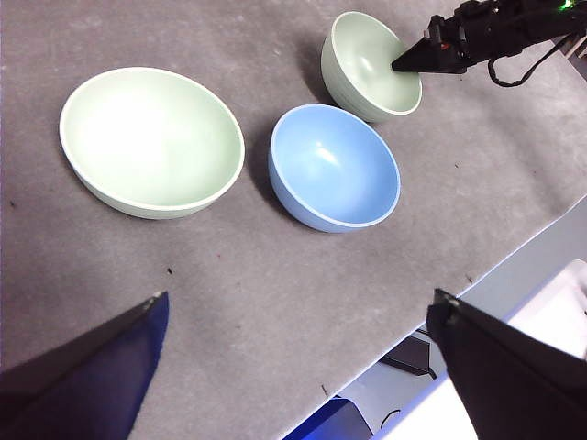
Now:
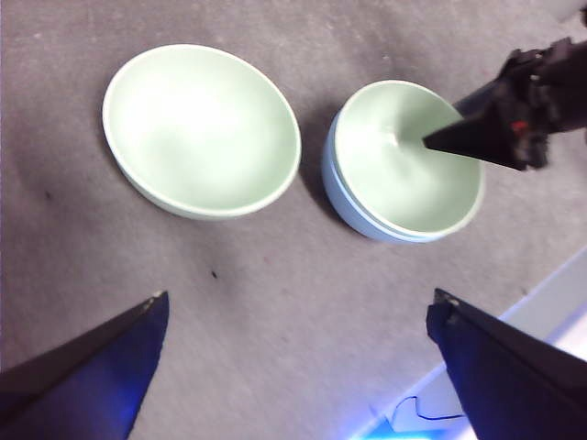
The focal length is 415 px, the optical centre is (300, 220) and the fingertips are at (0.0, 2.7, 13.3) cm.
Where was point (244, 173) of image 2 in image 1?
[196, 178]
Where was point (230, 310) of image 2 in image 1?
[185, 302]
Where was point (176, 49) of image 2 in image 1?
[125, 72]
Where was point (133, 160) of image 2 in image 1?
[90, 170]
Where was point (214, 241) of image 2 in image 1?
[169, 241]
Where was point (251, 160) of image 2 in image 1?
[202, 166]
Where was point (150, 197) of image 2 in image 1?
[108, 200]
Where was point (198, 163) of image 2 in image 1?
[153, 171]
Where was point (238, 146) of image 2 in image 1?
[189, 154]
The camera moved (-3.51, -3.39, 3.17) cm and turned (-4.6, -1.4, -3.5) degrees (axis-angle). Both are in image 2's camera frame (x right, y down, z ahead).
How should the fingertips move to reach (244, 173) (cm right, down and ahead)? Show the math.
In image 1: (196, 178)
Lens distortion: small
Corrected for the turn = (196, 178) rotated by (4.6, 1.4, 3.5) degrees = (209, 138)
Shift in x = 209 - 244 = -35 px
Pixels from centre = 209 - 300 = -91 px
Depth = (focal length * move right - pixels from centre * move ahead) / shift = (415 * (-3.51) - (-91) * 3.17) / (-35) = (-1456.65 - (-288.47)) / (-35) = -1168.18 / (-35) = 33.4 cm
Right of the camera = (x - centre x) * depth / focal length = (244 - 300) * 33.4 / 415 = -4.5 cm
Down from the camera = (y - centre y) * depth / focal length = (173 - 220) * 33.4 / 415 = -3.8 cm
From the fingertips = (right, down, depth) - fingertips = (-4.5, -3.8, 33.4) - (0.0, 2.7, 13.3) = (-4.5, -6.5, 20.1) cm
Between the fingers? no
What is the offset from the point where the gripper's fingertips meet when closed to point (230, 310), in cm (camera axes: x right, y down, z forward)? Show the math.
In image 1: (185, 302)
Lens distortion: small
Corrected for the turn = (185, 302) rotated by (4.6, 1.4, 3.5) degrees = (193, 261)
Shift in y = 261 - 310 = -49 px
Pixels from centre = 261 - 220 = 41 px
Depth = (focal length * move down - pixels from centre * move ahead) / shift = (415 * (-3.39) - 41 * 3.17) / (-49) = (-1406.85 - 129.97) / (-49) = -1536.82 / (-49) = 31.4 cm
Right of the camera = (x - centre x) * depth / focal length = (230 - 300) * 31.4 / 415 = -5.3 cm
Down from the camera = (y - centre y) * depth / focal length = (310 - 220) * 31.4 / 415 = 6.8 cm
From the fingertips = (right, down, depth) - fingertips = (-5.3, 6.8, 31.4) - (0.0, 2.7, 13.3) = (-5.3, 4.1, 18.1) cm
Between the fingers? no
